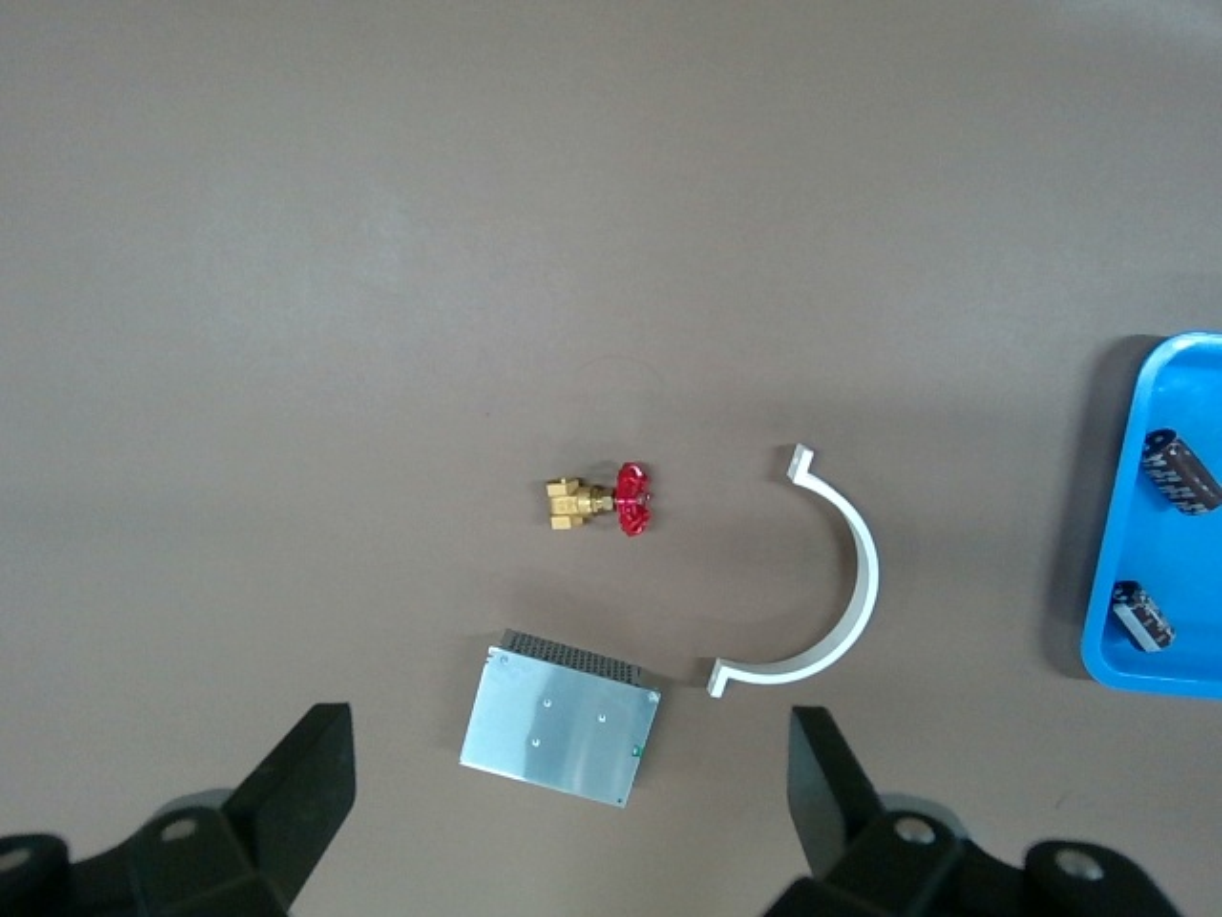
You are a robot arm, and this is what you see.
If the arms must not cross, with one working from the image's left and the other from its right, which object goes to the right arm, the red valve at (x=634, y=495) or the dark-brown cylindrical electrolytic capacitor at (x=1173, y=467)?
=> the dark-brown cylindrical electrolytic capacitor
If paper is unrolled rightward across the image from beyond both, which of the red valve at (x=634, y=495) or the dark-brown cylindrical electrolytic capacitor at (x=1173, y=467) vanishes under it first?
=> the red valve
